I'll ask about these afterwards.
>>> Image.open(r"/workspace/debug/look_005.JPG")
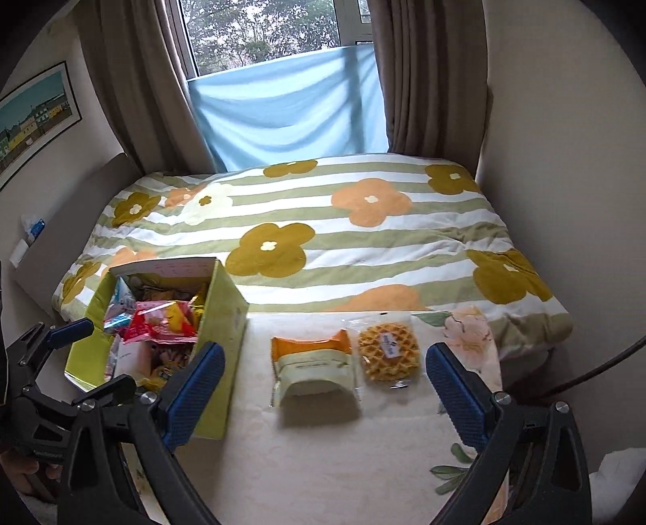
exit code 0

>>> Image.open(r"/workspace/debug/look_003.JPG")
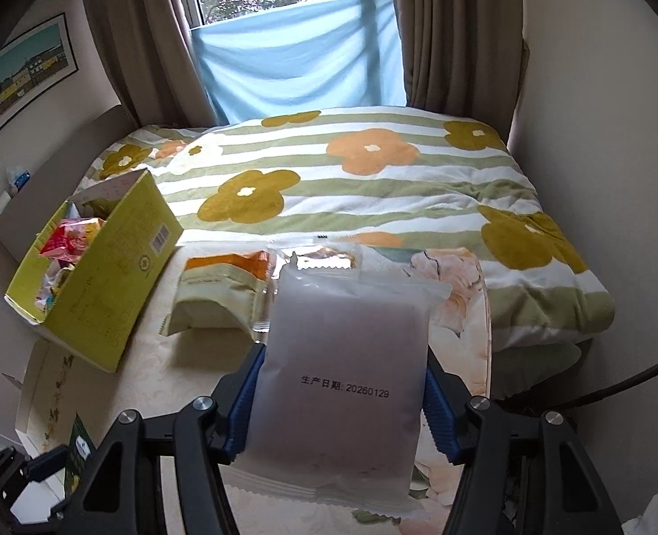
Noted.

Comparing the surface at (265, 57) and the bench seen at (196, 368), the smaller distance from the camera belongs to the bench seen at (196, 368).
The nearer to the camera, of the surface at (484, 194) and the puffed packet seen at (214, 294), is the puffed packet seen at (214, 294).
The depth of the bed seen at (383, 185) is 63.2 centimeters.
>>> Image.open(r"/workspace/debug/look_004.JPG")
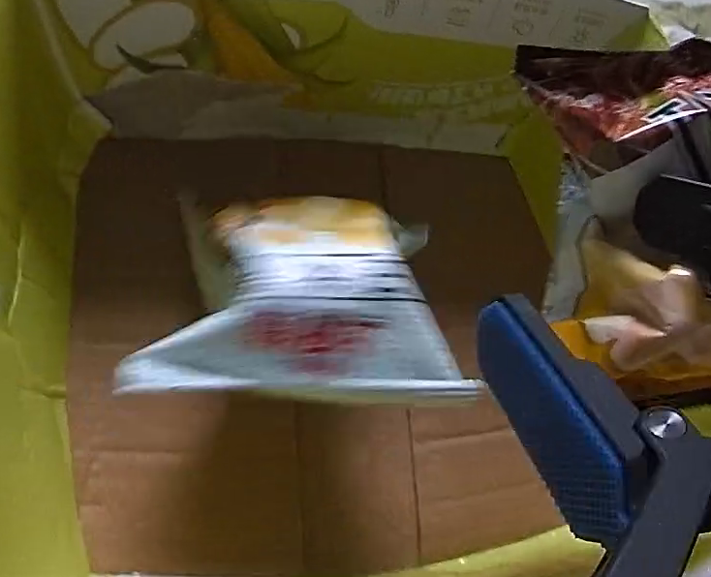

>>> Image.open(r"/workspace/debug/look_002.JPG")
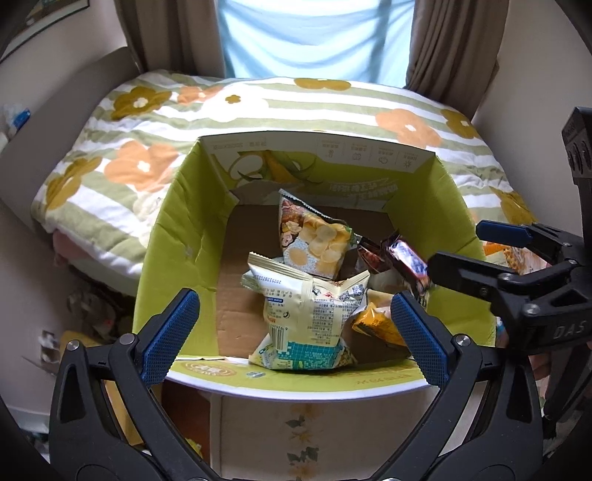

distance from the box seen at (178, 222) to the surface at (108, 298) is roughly 105.7 centimeters
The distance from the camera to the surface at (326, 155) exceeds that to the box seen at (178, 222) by 5.5 centimeters.
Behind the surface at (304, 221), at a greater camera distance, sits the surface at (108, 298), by 56.2 centimeters.
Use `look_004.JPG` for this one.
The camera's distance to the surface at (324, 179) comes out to 29.9 centimeters.
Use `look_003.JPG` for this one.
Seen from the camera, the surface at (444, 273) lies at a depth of 24.9 centimeters.
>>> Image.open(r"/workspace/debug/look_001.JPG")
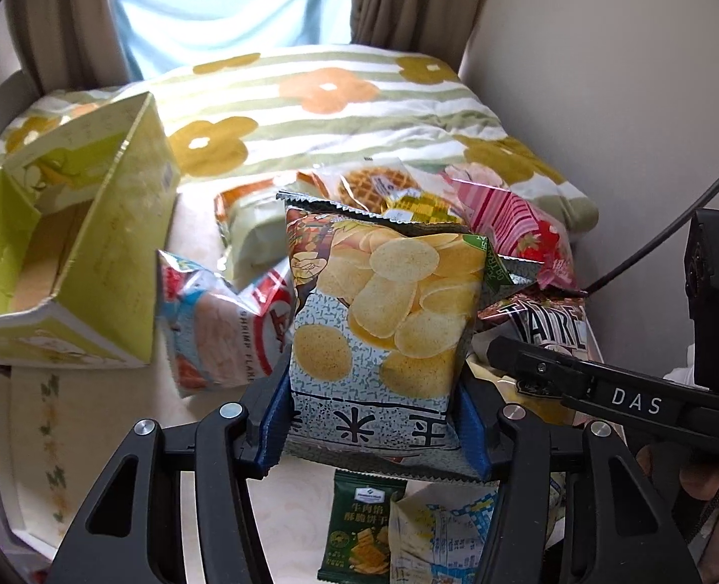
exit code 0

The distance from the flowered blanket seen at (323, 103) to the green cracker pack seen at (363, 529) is 85.1 centimeters.
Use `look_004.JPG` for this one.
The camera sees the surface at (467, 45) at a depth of 25.3 centimeters.
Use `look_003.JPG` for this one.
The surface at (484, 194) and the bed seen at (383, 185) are 25.0 centimeters apart.
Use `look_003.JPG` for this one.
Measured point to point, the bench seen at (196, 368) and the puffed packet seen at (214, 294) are 7.7 centimeters apart.
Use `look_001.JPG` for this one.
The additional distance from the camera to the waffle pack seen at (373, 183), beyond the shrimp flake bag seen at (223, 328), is 12.2 centimeters.
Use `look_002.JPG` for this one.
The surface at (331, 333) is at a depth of 16.7 centimeters.
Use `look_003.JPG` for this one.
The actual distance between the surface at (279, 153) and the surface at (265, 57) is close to 70.8 centimeters.
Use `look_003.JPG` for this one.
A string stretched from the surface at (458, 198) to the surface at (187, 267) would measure 56.0 centimeters.
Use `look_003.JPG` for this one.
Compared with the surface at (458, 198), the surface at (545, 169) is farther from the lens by 11.3 centimeters.
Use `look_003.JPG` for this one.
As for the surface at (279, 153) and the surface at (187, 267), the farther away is the surface at (279, 153).
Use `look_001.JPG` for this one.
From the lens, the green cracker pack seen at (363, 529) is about 16.8 centimeters away.
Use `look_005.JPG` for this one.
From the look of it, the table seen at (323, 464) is 23.0 centimeters from the camera.
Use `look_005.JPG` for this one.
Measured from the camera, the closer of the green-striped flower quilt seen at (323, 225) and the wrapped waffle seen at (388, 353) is the wrapped waffle.
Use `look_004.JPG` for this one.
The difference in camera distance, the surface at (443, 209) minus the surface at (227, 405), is 6.4 centimeters.
